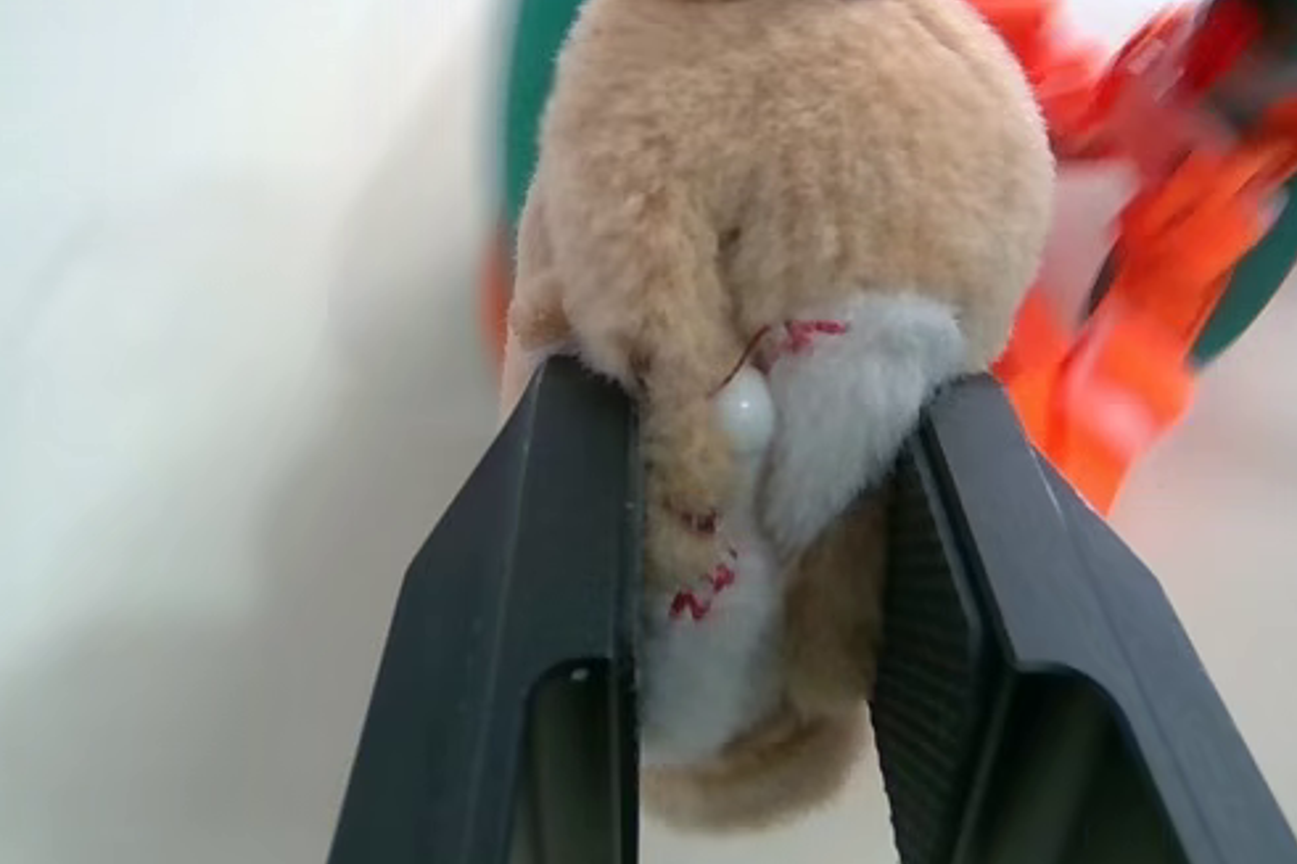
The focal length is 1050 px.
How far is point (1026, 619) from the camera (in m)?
0.061
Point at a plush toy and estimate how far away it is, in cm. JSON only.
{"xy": [785, 199], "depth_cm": 7.4}
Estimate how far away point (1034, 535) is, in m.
0.065
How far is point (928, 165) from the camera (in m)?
0.076
